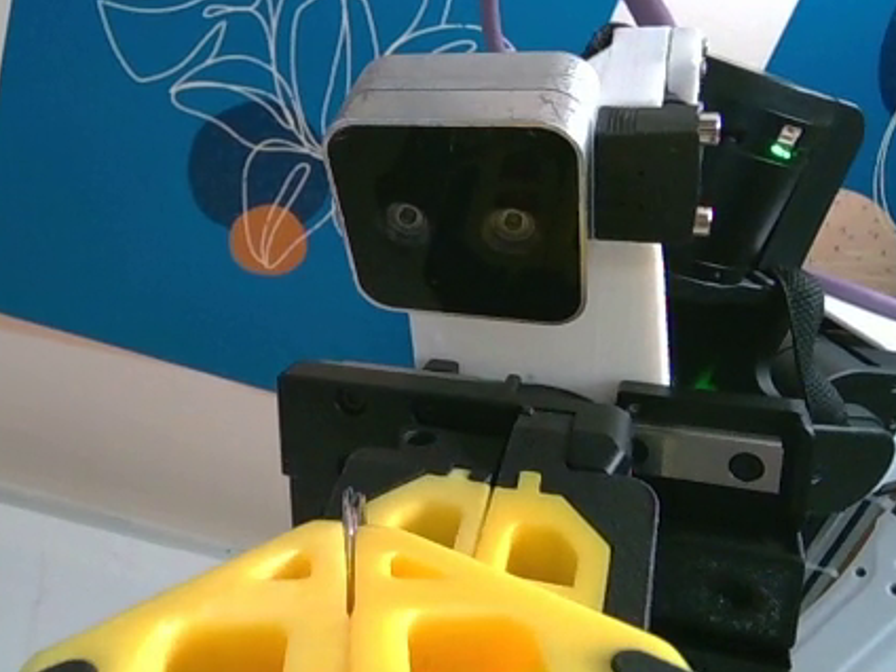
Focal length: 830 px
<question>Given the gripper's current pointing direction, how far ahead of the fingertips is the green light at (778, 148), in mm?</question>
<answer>Something like 122 millimeters.</answer>
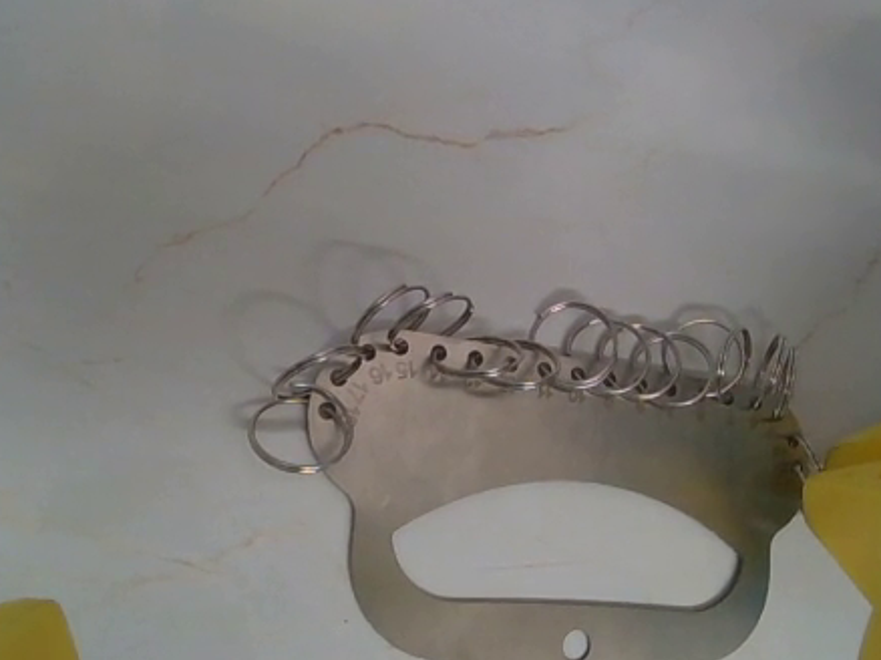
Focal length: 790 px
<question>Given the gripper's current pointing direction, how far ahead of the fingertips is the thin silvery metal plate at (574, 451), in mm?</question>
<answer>Something like 111 millimeters.</answer>
